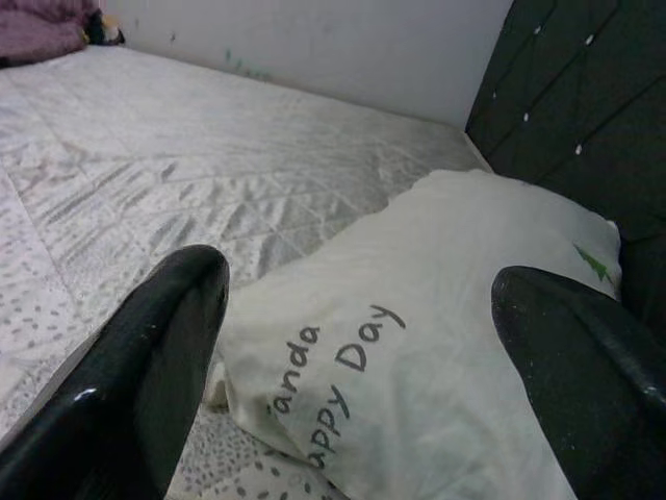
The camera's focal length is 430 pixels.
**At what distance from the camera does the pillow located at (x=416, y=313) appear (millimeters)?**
About 332 mm.

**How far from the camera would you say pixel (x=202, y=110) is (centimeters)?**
About 104.5 cm.

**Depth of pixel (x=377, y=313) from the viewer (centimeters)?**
About 33.4 cm.

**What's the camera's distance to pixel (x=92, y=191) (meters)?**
About 0.643 m.

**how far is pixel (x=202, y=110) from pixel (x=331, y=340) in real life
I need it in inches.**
About 35.1 in.

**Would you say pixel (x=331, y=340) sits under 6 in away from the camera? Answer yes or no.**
No.

